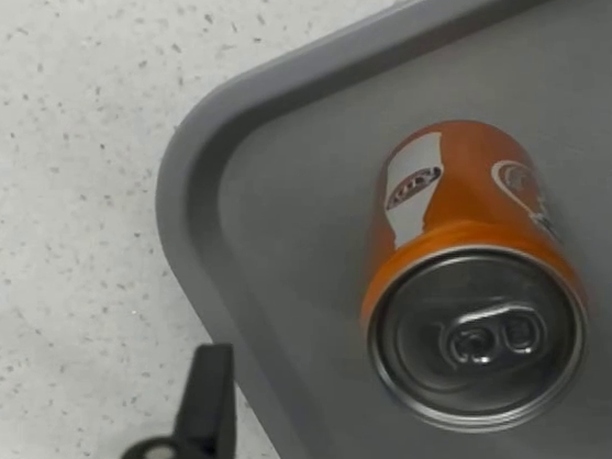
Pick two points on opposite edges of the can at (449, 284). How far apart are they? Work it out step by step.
Real span ≈ 5.2 cm
Edge pixels: (360, 319), (560, 241)
Span in pixels = √((560 - 360)² + (319 - 241)²) = 215 px
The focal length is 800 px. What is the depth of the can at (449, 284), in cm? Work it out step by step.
Distance = focal length · real span / span in pixels = 800 · 5.2 / 215 = 19.3 cm
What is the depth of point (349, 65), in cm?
26.0
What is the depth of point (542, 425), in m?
0.329
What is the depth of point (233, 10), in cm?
27.2
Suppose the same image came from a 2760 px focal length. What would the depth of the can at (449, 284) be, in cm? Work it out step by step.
Distance = focal length · real span / span in pixels = 2760 · 5.2 / 215 = 66.8 cm
